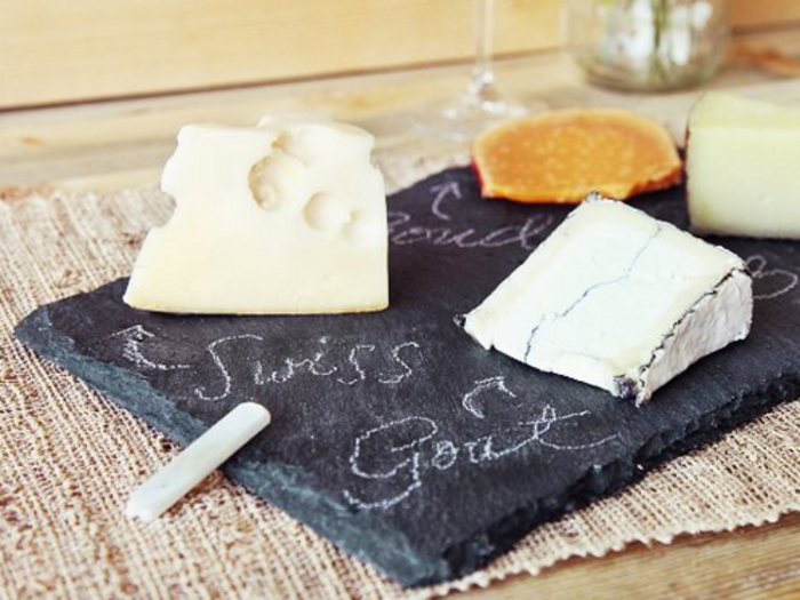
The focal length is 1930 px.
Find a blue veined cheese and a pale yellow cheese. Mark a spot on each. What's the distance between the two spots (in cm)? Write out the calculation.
Blue veined cheese: at (617, 302), depth ≈ 72.5 cm
Pale yellow cheese: at (269, 223), depth ≈ 75.5 cm
Difference in the image plane ≈ 13.6 cm
Depth difference = 75.5 − 72.5 = 3.0 cm
Straight-line distance = √(difference in the image plane² + depth difference²) = √(13.6² + 3.0²) = 13.9 cm
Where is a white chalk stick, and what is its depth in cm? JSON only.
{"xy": [197, 461], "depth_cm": 67.2}
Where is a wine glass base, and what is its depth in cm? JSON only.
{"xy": [468, 117], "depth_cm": 103.5}
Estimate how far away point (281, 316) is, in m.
0.77
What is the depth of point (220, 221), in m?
0.75
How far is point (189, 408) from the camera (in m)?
0.70
